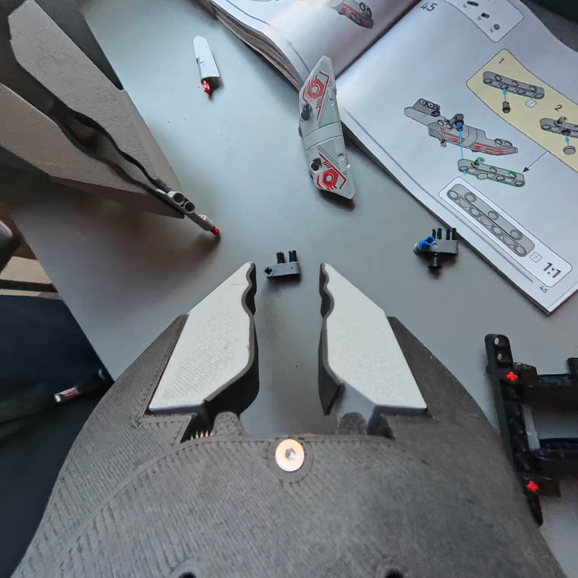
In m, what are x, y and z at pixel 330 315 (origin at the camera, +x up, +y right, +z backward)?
(-0.010, 0.017, -0.095)

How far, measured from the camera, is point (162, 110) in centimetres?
19.3

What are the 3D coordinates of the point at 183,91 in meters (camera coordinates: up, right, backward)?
(0.157, -0.084, -0.192)

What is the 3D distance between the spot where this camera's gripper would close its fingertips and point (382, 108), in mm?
119

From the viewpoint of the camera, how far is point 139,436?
0.06 m

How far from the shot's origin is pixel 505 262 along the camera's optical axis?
13.9 centimetres

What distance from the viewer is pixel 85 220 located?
193 millimetres

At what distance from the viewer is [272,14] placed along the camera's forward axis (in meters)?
0.16

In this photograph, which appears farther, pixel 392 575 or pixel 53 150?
pixel 53 150

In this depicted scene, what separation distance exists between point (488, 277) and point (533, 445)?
8.6 cm

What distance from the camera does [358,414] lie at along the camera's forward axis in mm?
60

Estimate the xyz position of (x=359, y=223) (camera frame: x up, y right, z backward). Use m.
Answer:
(0.042, 0.046, -0.157)

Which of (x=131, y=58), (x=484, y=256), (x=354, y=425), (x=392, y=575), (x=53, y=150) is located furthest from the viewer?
(x=131, y=58)

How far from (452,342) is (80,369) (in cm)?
30.3

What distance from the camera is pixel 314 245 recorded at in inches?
6.33

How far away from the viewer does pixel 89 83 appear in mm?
118

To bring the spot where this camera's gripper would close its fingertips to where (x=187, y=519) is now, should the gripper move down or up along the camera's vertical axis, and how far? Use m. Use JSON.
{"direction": "down", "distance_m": 0.053}

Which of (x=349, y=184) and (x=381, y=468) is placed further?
(x=349, y=184)

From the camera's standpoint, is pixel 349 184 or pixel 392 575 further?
pixel 349 184

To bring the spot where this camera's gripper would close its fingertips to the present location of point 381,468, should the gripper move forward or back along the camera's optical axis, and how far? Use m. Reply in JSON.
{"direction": "back", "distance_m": 0.105}

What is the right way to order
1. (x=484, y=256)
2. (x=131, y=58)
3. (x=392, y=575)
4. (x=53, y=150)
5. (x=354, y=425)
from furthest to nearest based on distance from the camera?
(x=131, y=58) → (x=484, y=256) → (x=53, y=150) → (x=354, y=425) → (x=392, y=575)

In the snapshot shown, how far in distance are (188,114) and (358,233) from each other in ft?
0.53

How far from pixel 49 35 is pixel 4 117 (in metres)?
0.04

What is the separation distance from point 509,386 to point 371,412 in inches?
4.17

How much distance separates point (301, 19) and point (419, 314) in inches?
7.88

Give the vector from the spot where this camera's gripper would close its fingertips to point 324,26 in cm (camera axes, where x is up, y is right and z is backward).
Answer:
(15.2, 2.3, -0.1)

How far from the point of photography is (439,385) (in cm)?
6.8
